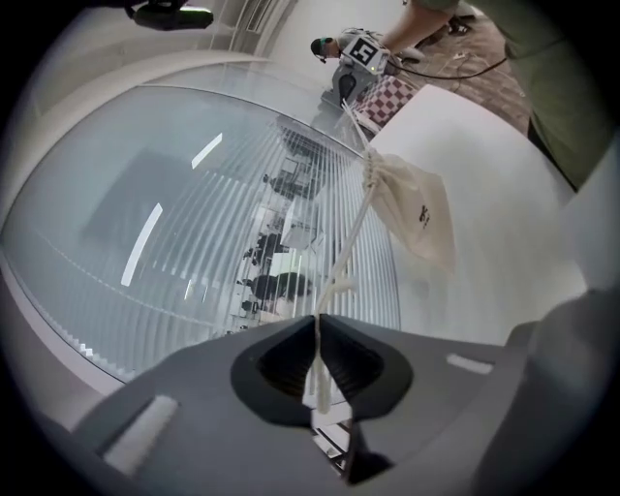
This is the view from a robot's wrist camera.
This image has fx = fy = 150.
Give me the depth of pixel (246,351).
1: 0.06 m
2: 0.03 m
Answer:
1: 0.06 m
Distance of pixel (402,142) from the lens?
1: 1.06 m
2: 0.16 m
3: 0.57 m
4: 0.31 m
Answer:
3: 0.57 m
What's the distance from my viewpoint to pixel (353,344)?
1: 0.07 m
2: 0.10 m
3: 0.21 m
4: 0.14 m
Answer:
1: 0.07 m
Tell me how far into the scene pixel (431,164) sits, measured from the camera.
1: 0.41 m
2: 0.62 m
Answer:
1: 0.41 m
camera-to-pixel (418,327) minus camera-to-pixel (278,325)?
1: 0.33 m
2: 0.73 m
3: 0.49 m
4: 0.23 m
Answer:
4: 0.23 m
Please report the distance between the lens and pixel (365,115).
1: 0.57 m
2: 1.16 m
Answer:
2: 1.16 m
